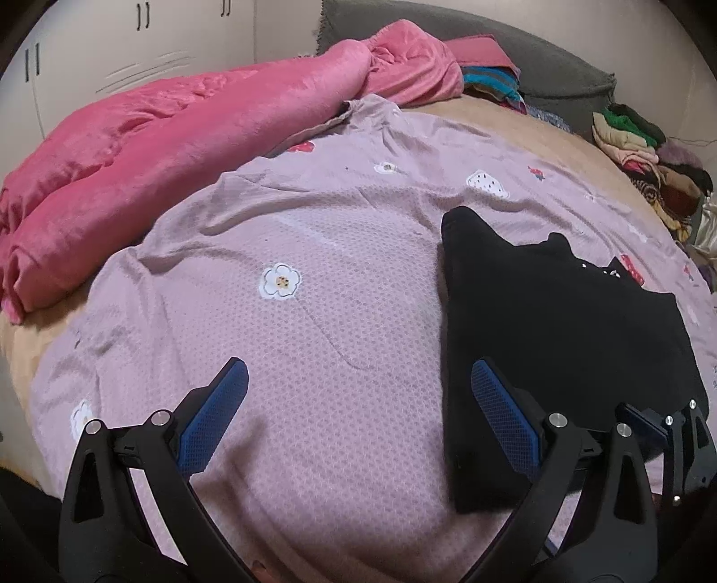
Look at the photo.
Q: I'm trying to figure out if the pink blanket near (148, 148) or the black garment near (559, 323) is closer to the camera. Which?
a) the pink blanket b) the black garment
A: b
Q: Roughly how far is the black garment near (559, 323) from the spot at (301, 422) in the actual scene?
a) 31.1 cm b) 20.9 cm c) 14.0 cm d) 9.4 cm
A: b
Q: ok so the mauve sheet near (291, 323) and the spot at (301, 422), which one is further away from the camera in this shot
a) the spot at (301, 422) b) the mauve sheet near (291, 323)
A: b
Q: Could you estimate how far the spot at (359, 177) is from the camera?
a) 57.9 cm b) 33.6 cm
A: b
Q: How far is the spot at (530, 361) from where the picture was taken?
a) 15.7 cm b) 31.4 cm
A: a
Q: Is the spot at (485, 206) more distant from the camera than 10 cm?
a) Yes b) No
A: a
